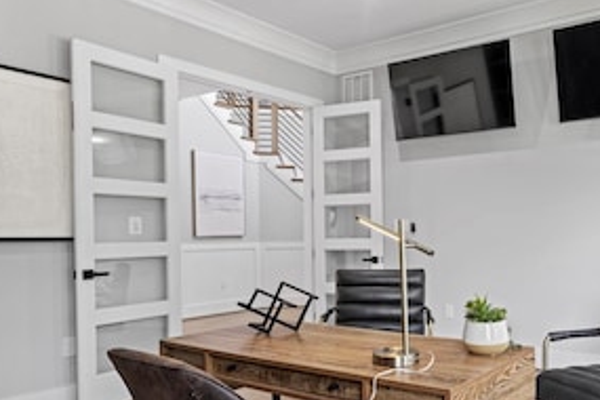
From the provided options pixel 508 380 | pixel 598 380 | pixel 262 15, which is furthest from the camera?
pixel 262 15

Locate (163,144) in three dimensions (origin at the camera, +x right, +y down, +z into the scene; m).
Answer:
(-0.90, -0.37, 4.38)

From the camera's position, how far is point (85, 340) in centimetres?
383

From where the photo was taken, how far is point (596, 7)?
12.4 feet

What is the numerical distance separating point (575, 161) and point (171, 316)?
3206 mm

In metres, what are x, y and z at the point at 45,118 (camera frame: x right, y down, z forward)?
(-1.44, -0.46, 3.88)

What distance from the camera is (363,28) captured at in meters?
4.92

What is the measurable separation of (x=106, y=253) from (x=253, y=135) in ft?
16.2

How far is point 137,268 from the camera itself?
13.9ft

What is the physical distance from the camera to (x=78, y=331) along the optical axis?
383cm

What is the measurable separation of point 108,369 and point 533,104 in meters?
3.57

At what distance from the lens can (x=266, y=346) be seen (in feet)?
6.94

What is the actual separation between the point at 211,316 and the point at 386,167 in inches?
145

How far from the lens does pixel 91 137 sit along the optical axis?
13.2ft

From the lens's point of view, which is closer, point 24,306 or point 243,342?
point 243,342

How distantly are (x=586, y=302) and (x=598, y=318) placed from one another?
0.16 m

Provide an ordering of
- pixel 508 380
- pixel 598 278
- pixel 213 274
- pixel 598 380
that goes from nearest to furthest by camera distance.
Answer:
pixel 508 380 → pixel 598 380 → pixel 598 278 → pixel 213 274

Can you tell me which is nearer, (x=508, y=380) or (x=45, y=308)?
(x=508, y=380)

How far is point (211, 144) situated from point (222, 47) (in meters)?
3.71

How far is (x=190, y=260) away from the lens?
25.3ft

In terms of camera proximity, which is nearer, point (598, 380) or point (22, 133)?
point (598, 380)

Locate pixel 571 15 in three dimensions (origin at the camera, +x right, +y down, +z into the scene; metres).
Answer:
(2.04, -1.39, 3.92)

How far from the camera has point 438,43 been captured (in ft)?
15.7
